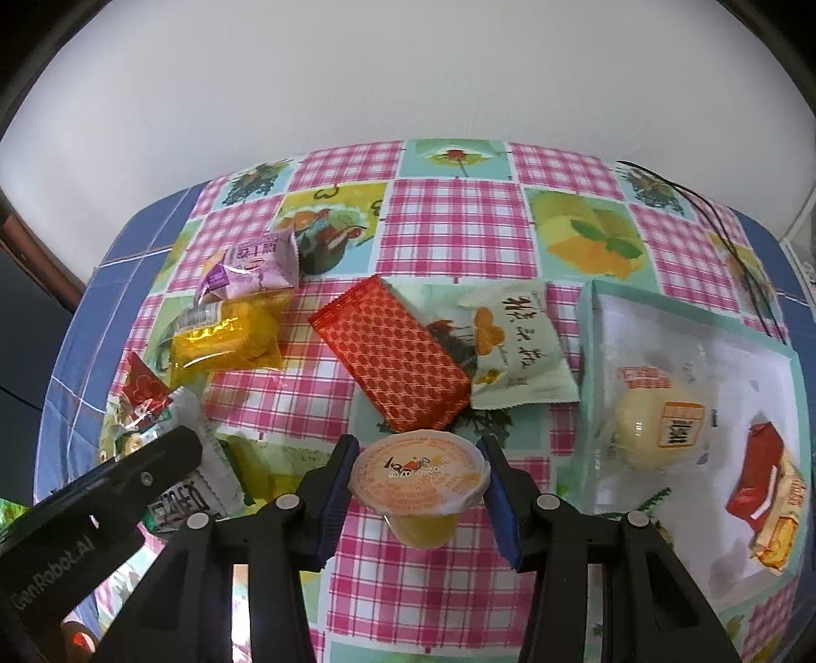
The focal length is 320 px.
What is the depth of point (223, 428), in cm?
19.2
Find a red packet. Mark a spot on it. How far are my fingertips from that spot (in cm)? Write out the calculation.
Where the fingertips would meet: at (415, 445), depth ≈ 12.9 cm
Red packet: at (406, 374), depth ≈ 18.5 cm
Ahead = object depth - fingertip depth = 18.5 - 12.9 = 5.6 cm
Right of the fingertips ≈ -0.5 cm
Down from the fingertips ≈ -2.8 cm
Straight-line distance = √(ahead² + right² + down²) = √(5.6² + (-0.5)² + (-2.8)²) = 6.3 cm
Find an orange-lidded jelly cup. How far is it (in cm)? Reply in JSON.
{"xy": [421, 480], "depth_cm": 9.1}
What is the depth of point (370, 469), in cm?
9.8
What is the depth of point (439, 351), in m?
0.189
